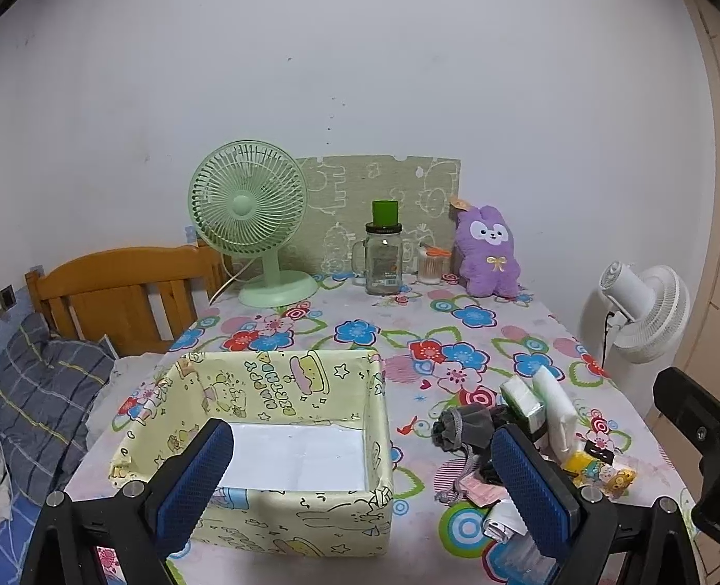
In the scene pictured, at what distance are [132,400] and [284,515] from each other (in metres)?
0.342

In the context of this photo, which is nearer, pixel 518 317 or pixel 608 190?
pixel 518 317

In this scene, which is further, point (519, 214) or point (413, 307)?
point (519, 214)

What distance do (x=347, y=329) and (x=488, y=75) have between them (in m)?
0.678

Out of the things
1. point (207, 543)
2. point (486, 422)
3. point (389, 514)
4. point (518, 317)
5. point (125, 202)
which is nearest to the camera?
point (389, 514)

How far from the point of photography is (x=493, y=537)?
0.183 metres

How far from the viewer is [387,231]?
61.2 centimetres

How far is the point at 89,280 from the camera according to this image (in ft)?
2.484

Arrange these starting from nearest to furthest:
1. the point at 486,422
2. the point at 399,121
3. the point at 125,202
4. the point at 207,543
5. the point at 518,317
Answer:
the point at 207,543
the point at 486,422
the point at 518,317
the point at 399,121
the point at 125,202

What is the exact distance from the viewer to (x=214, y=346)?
48.7cm

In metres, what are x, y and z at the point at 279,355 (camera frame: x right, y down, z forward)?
(-0.075, 0.057, 0.288)

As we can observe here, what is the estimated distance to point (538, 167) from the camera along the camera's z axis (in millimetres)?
675

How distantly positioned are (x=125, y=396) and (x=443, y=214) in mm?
790

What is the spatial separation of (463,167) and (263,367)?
0.640 m

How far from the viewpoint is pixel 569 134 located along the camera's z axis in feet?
2.071

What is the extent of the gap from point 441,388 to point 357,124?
23.12 inches

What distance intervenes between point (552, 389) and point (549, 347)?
246 millimetres

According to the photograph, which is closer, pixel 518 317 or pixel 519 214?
pixel 518 317

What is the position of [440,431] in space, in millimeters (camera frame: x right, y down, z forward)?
(81, 137, 290)

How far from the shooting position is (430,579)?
162mm

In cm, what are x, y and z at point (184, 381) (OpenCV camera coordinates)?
(-16.9, 8.1, 26.7)

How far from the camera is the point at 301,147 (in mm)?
682

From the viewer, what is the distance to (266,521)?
0.157 metres
